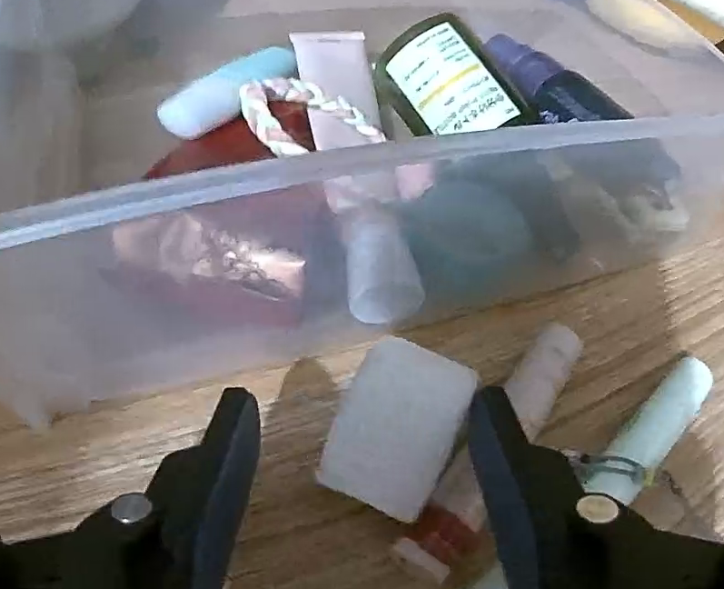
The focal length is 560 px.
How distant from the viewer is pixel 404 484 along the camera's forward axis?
0.373 ft

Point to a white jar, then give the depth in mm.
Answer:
[396, 438], 115 mm

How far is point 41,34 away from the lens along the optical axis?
0.180m

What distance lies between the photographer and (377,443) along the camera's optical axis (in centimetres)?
11.5

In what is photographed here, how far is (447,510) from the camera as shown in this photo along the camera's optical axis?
123 mm

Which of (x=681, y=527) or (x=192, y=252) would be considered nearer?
(x=192, y=252)

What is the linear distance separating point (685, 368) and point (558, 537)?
0.111m

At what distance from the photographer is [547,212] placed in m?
0.139

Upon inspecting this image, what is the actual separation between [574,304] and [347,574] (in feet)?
0.388

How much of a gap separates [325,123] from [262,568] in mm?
141

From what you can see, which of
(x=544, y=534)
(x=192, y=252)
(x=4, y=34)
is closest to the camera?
(x=544, y=534)

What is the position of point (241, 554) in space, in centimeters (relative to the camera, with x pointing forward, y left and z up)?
(12.4, 2.9, -6.4)

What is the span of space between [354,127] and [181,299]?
0.335 ft

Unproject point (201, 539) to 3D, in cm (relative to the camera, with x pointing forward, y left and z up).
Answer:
(7.4, 2.4, -3.6)

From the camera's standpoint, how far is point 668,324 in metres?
0.185

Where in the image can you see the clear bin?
(276, 184)

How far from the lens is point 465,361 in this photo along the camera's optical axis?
0.544 feet

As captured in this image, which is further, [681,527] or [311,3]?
[311,3]

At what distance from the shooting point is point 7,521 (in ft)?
0.382
